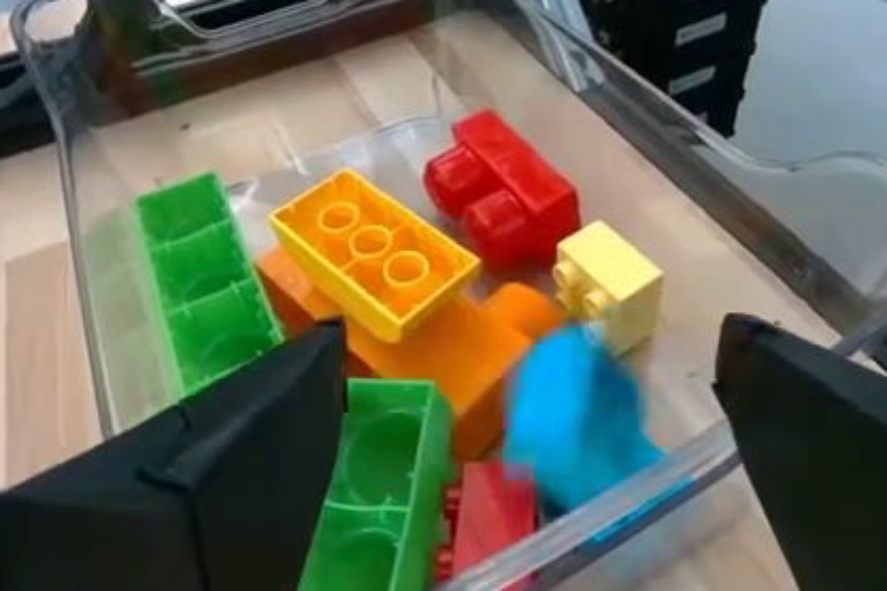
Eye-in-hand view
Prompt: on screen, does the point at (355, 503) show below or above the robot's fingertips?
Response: The point at (355, 503) appears below the robot's fingertips in the photo.

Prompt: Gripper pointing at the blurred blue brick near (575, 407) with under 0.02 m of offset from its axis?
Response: No

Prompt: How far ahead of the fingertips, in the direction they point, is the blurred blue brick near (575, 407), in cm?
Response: 5.5 cm along the approach axis.

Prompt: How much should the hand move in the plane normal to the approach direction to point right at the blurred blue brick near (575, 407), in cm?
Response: The gripper should go 1.6 cm right and 5.0 cm down.

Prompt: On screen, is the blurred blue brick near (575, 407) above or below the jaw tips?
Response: The blurred blue brick near (575, 407) appears below the jaw tips in the image.

